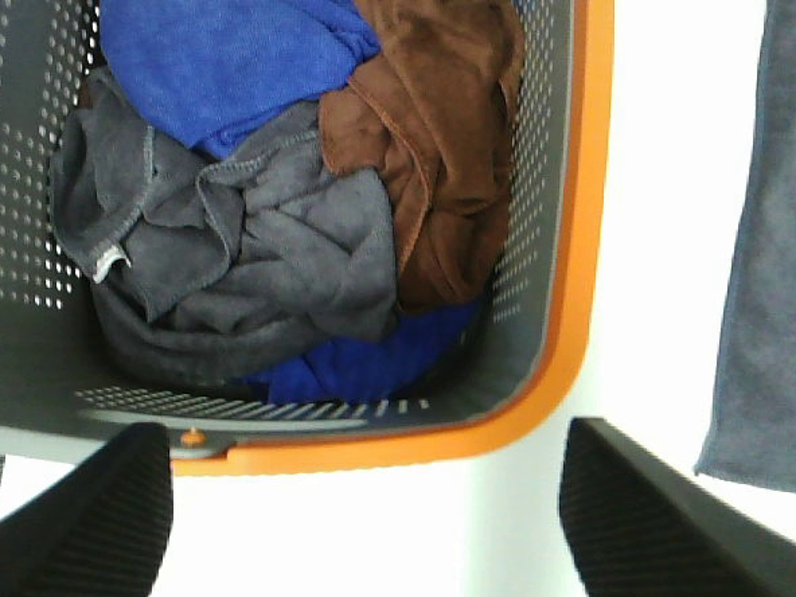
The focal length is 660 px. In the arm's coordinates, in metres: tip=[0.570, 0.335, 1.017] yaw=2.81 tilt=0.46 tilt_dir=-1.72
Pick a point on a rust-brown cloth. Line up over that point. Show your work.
Rust-brown cloth: pixel (425, 113)
Going straight down, the gripper lands at: (392, 390)
Error right in the image ≈ 0.016 m
Error up in the image ≈ 0.142 m
Image right, in the arm's axes = (cos(yaw), sin(yaw)) = (cos(2.81), sin(2.81)) = (-0.946, 0.326)
Image up, in the arm's axes = (-sin(yaw), cos(yaw)) = (-0.326, -0.946)
Move = error right × image right + error up × image up = 0.016 × (-0.946, 0.326) + 0.142 × (-0.326, -0.946) = (-0.061, -0.129) m
New position = tip + move = (0.570, 0.335) + (-0.061, -0.129) = (0.509, 0.206) m
Length of the move = √((-0.061)² + (-0.129)²) = 0.143 m
Lined up before the move (within 0.02 m)? 0.143 ≥ 0.02, so no
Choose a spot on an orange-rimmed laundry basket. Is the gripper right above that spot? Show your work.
Orange-rimmed laundry basket: pixel (27, 383)
Going straight down, the gripper lands at: (392, 390)
Error right in the image ≈ -0.159 m
Error up in the image ≈ 0.005 m
Image right, in the arm's axes = (cos(yaw), sin(yaw)) = (cos(2.81), sin(2.81)) = (-0.946, 0.326)
Image up, in the arm's axes = (-sin(yaw), cos(yaw)) = (-0.326, -0.946)
Move = error right × image right + error up × image up = -0.159 × (-0.946, 0.326) + 0.005 × (-0.326, -0.946) = (0.149, -0.057) m
New position = tip + move = (0.570, 0.335) + (0.149, -0.057) = (0.719, 0.278) m
Length of the move = √(0.149² + (-0.057)²) = 0.160 m
Lined up (within 0.02 m)? 0.160 ≥ 0.02, so no
